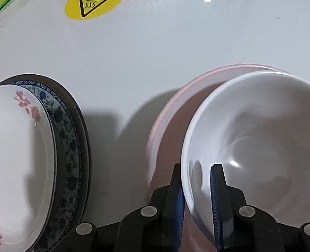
What's the distance to the large white bowl at pixel [270, 151] from the camera position? -> Close to 14.5 centimetres.
From where this photo was taken, how far away is the blue-patterned plate at pixel [70, 130]? -> The camera is 18.8 centimetres from the blue-patterned plate at pixel [70, 130].
In this picture, how far from the camera is the wider pink plate at pixel [166, 130]? -> That's 11.9 centimetres.
Give me the range from the camera to pixel [290, 37]. -> It's roughly 24.2 centimetres from the lens.
Please report the distance between the lens and the round yellow warning sticker at pixel [92, 1]. -> Depth: 27.9 centimetres.
nearer the camera? pixel [246, 54] or pixel [97, 5] -> Looks like pixel [246, 54].
